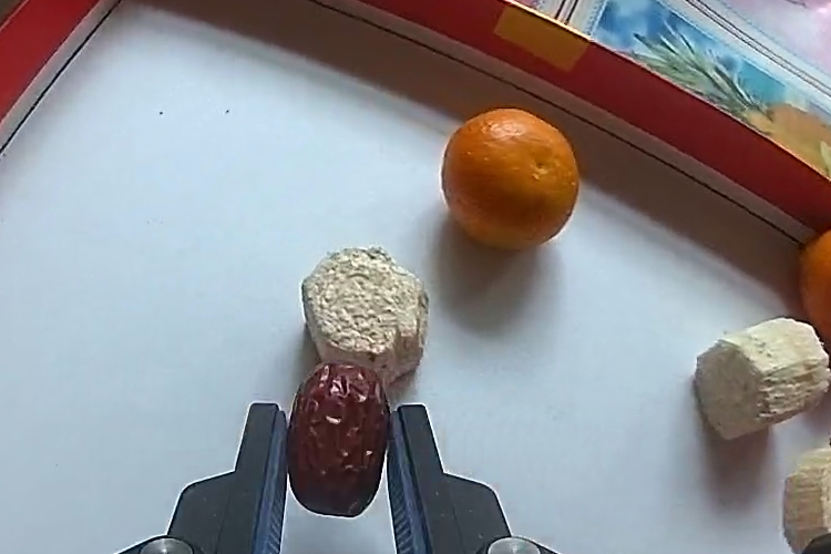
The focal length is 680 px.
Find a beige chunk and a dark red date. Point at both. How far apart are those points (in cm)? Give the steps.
Beige chunk: at (757, 375), depth ≈ 13.6 cm
Dark red date: at (338, 434), depth ≈ 11.6 cm
Difference across the image ≈ 9.8 cm
Depth difference = 13.6 − 11.6 = 2.0 cm
Total distance = √(difference across the image² + depth difference²) = √(9.8² + 2.0²) = 10.0 cm
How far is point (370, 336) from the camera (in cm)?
13.9
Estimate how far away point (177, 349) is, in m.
0.158
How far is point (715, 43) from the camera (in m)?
0.210
